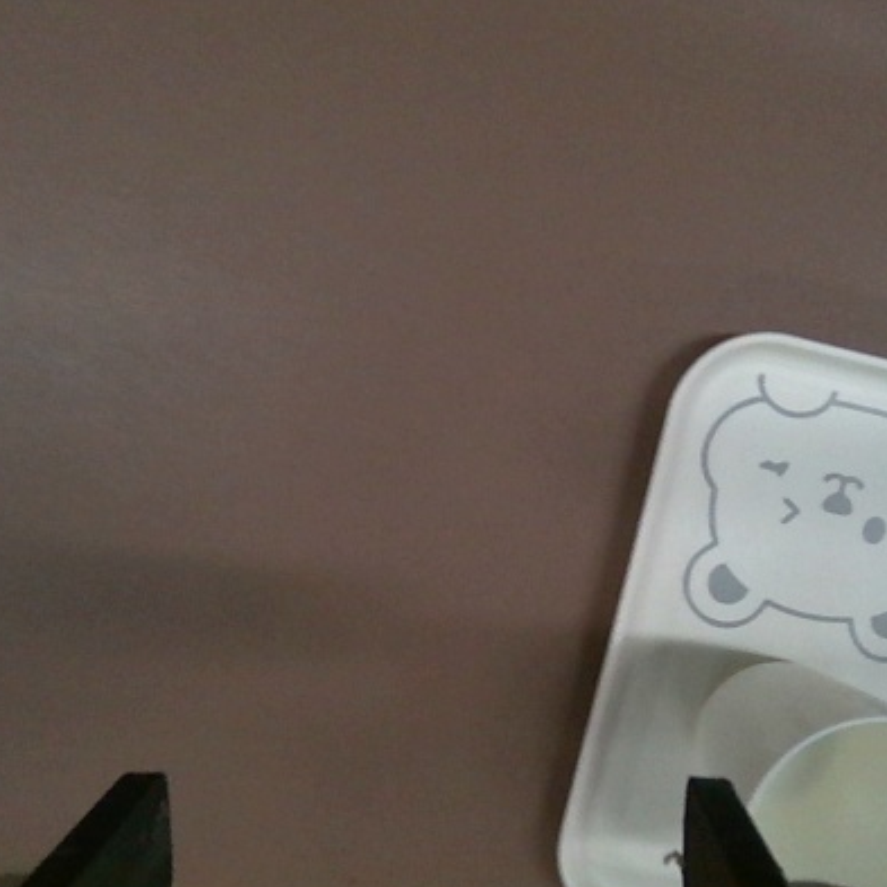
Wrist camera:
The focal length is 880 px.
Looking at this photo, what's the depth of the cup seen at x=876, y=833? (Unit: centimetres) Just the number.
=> 28.8
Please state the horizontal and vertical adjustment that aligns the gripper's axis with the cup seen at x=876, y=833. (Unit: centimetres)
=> 14.1 right, 6.2 down
